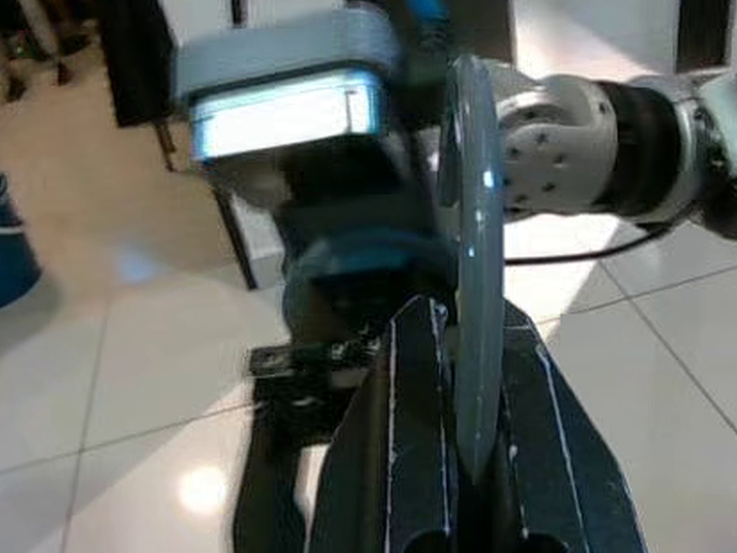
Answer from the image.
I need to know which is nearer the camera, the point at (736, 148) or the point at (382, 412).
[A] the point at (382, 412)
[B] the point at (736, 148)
A
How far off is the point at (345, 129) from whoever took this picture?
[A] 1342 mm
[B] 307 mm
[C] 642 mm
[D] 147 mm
D
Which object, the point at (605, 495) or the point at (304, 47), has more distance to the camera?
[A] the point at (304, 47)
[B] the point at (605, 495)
A
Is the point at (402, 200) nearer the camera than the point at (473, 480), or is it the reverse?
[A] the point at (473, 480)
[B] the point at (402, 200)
A
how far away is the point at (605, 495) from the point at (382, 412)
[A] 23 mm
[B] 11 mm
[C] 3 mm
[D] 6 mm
A
